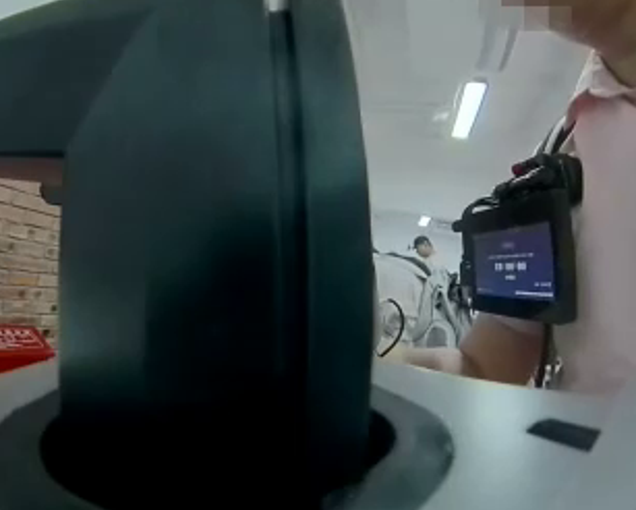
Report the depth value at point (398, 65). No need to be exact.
Maybe 104 inches.

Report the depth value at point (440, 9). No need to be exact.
Maybe 66 inches.

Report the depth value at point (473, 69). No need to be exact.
Maybe 89 inches.

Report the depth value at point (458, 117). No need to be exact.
Maybe 122 inches.

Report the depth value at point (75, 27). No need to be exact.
Maybe 2 inches.

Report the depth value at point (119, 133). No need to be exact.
Maybe 2 inches.

